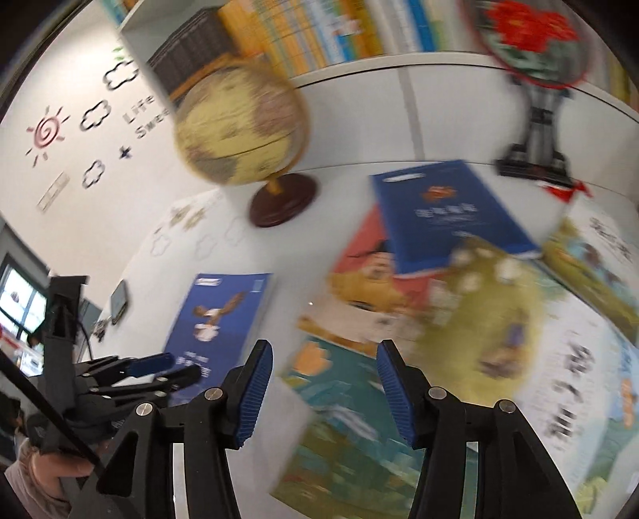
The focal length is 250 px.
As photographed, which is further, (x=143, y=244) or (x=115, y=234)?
(x=115, y=234)

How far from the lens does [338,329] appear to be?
0.22m

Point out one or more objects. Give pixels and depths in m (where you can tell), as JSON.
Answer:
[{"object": "bookshelf", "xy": [319, 31]}, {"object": "blue book", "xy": [447, 215], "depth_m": 0.260}, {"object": "teal tulip book", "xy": [340, 399], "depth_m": 0.181}, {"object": "eagle book", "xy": [217, 315], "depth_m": 0.316}, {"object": "yellow-green book", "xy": [491, 319], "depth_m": 0.161}]

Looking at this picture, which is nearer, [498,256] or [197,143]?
[498,256]

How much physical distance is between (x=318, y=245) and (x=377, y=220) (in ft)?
0.28

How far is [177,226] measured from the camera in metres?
0.56

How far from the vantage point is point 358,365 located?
19.2 centimetres

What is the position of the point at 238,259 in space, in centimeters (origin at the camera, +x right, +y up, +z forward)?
(-13.4, 3.7, 37.3)

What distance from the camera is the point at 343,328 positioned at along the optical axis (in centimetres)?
21.5

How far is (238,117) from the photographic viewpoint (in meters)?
0.23

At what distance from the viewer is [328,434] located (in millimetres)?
178

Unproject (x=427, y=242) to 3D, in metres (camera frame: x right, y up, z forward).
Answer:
(0.110, 0.043, 0.242)

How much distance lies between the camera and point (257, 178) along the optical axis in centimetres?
32.0

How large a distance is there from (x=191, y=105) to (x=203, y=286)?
10.75 inches

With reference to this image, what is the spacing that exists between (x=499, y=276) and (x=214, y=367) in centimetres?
32.1

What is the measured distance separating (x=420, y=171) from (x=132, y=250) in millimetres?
1600

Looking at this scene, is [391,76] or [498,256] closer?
[498,256]

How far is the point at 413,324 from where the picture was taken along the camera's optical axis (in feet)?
0.58
